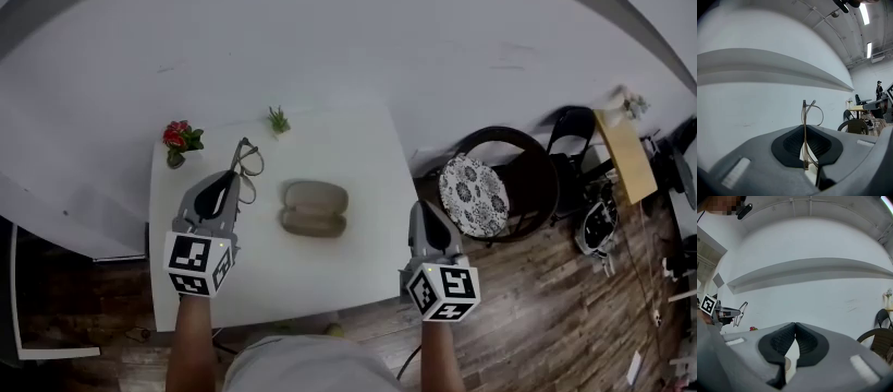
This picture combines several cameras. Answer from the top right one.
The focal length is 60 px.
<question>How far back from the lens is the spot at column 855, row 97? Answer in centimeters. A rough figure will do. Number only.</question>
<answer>247</answer>
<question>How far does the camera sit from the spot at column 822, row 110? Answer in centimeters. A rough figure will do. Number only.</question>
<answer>69</answer>
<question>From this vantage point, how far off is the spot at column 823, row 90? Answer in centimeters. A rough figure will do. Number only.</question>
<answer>79</answer>
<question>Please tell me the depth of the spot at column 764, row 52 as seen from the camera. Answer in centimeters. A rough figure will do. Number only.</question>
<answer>31</answer>
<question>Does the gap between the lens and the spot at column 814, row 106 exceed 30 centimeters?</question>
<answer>yes</answer>
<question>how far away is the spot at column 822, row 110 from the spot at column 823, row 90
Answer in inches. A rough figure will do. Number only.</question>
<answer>12</answer>
